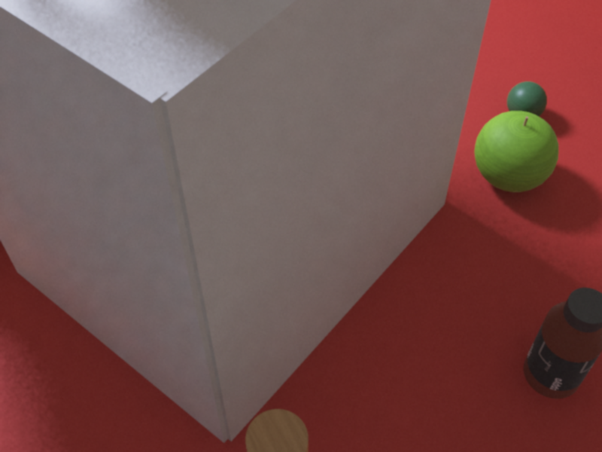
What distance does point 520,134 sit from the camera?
0.72m

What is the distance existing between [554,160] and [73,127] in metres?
0.48

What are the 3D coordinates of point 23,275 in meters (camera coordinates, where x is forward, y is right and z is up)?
(0.706, -0.245, -0.044)

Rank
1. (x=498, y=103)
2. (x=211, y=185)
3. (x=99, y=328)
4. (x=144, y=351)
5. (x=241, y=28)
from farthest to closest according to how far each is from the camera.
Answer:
(x=498, y=103)
(x=99, y=328)
(x=144, y=351)
(x=211, y=185)
(x=241, y=28)

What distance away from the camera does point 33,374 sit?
655 mm

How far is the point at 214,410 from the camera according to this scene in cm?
57.5

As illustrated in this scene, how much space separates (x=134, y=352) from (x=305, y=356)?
0.455ft

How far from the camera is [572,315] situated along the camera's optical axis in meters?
0.57

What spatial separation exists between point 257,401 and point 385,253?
0.17 metres

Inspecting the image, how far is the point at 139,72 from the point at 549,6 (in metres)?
0.72

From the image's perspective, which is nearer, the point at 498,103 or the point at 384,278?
the point at 384,278

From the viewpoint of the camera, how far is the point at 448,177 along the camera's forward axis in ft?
2.37

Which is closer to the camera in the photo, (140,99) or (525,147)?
(140,99)

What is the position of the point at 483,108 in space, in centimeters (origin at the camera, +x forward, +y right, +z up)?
(83.6, 19.1, 12.3)

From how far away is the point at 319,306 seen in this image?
621 mm

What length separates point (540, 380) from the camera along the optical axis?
63.1cm

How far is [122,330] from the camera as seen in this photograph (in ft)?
1.97
